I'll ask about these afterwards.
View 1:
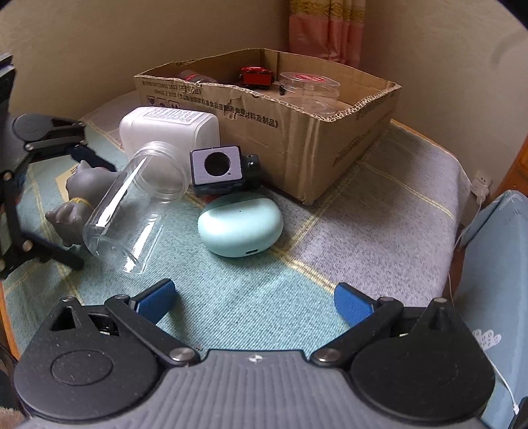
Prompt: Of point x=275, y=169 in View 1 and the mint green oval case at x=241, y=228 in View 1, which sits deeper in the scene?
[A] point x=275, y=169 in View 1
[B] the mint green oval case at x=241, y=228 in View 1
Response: A

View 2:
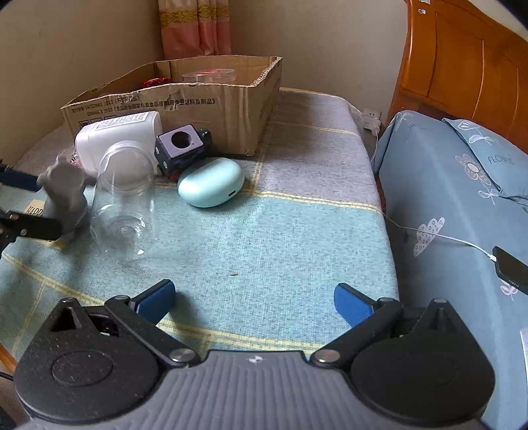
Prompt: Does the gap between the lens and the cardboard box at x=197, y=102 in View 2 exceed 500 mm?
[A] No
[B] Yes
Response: A

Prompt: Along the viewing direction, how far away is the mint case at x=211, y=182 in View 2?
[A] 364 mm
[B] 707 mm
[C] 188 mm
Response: C

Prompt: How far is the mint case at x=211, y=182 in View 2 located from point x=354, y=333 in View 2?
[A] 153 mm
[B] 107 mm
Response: A

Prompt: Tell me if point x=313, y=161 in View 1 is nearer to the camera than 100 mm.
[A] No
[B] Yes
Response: A

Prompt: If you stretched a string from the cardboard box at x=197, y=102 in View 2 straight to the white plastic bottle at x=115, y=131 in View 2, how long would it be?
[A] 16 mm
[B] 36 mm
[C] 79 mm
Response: C

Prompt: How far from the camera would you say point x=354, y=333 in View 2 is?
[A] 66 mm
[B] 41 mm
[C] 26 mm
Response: A

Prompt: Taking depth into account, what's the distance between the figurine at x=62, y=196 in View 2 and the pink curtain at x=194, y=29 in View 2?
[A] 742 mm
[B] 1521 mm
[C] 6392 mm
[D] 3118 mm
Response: A

